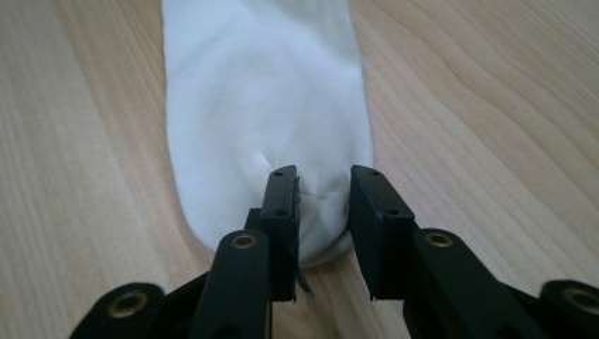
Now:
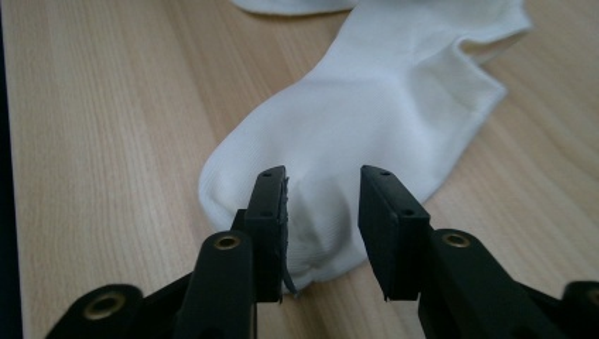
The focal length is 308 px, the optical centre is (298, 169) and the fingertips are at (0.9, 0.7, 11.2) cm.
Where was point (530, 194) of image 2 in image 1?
[429, 124]
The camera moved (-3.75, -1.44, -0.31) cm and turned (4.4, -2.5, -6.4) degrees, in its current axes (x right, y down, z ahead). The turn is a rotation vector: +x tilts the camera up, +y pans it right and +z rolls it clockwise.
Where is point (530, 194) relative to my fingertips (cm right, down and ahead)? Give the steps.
In image 1: (429, 124)
Lens distortion: small
Corrected for the turn = (429, 124) rotated by (-4.4, 2.5, 6.4) degrees = (447, 163)
Shift in x = 447 − 530 = -83 px
Pixels from centre = 447 − 298 = 149 px
Depth = (focal length × move right − pixels from centre × move ahead) ÷ shift = (308 × (-3.75) − 149 × (-0.31)) ÷ (-83) = (-1155 − (-46.19)) ÷ (-83) = -1108.81 ÷ (-83) = 13.4 cm
Right of the camera = (x − centre x) × depth ÷ focal length = (530 − 298) × 13.4 ÷ 308 = 10.1 cm
Down from the camera = (y − centre y) × depth ÷ focal length = (194 − 169) × 13.4 ÷ 308 = 1.1 cm
Offset = (right, down, depth) − fingertips = (10.1, 1.1, 13.4) − (0.9, 0.7, 11.2) = (9.2, 0.4, 2.2) cm
Is that point where the fingertips would close? no
